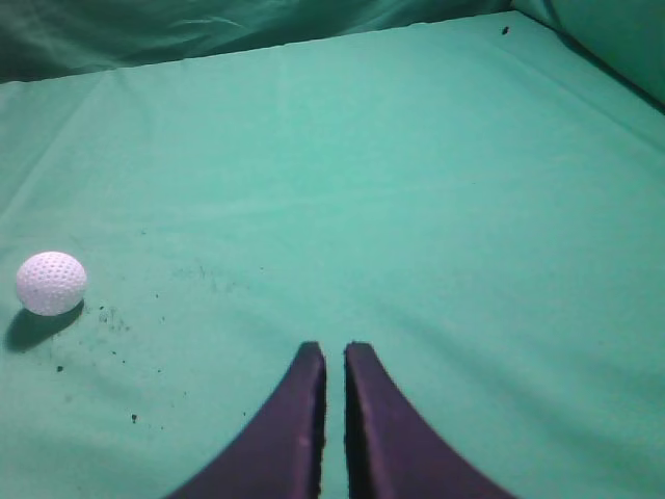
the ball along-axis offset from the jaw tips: 17.6cm
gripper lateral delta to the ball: left 16.6cm
